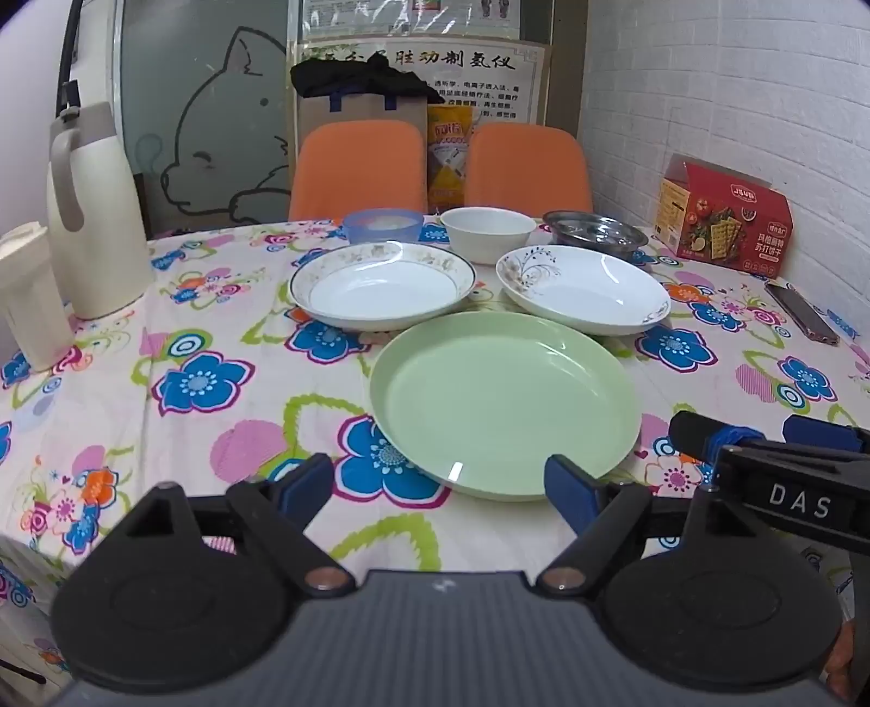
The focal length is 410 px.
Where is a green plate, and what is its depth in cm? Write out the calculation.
Position in the image: (505, 394)
Endpoints: (369, 390), (640, 422)
Span in the image = sqrt((640 - 369)**2 + (422 - 390)**2) = 273 px
Physical span ~ 17.8 cm
Depth = focal length * physical span / span in the image = 410 * 17.8 / 273 = 26.7 cm
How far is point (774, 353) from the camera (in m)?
0.35
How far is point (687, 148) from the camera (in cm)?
76.3
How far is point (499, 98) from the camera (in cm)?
128.0
